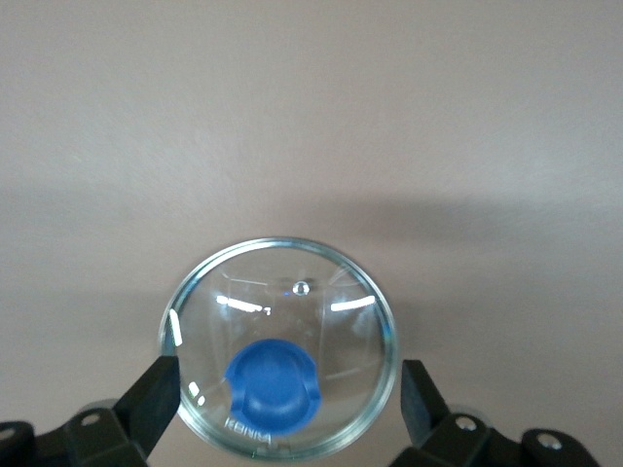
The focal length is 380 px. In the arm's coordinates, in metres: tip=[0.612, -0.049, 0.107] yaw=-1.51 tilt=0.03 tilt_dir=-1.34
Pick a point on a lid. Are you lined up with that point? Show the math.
Lid: pixel (277, 326)
Where the gripper would land: (296, 311)
Offset right in the image ~ -0.014 m
Offset up in the image ~ -0.011 m
Image right, in the arm's axes = (cos(yaw), sin(yaw)) = (cos(-1.51), sin(-1.51)) = (0.061, -0.998)
Image up, in the arm's axes = (-sin(yaw), cos(yaw)) = (0.998, 0.061)
Move = offset right * image right + offset up * image up = -0.014 * (0.061, -0.998) + (-0.011) * (0.998, 0.061) = (-0.012, 0.013) m
Goal = tip + move = (0.612, -0.049) + (-0.012, 0.013) = (0.600, -0.036) m
Length of the move = sqrt((-0.012)**2 + 0.013**2) = 0.018 m
Lined up (within 0.02 m)? 0.018 < 0.02, so yes
